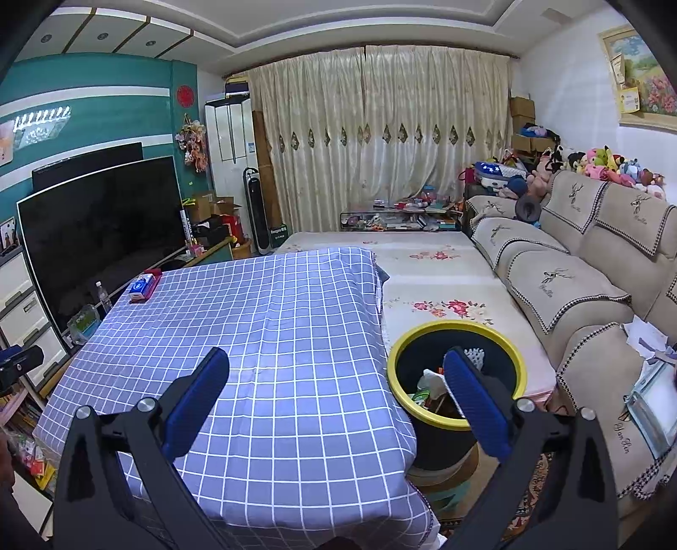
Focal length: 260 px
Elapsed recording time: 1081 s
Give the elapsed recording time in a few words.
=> 1081 seconds
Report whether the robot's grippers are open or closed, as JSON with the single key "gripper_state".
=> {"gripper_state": "open"}
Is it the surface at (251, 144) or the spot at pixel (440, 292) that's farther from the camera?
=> the surface at (251, 144)
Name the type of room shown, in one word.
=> Living-room
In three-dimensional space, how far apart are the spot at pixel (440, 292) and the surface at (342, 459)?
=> 136 centimetres
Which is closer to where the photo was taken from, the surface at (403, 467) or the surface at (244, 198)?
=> the surface at (403, 467)
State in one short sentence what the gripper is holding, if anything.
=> The gripper isn't holding anything.
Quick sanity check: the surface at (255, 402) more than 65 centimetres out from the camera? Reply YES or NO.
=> NO
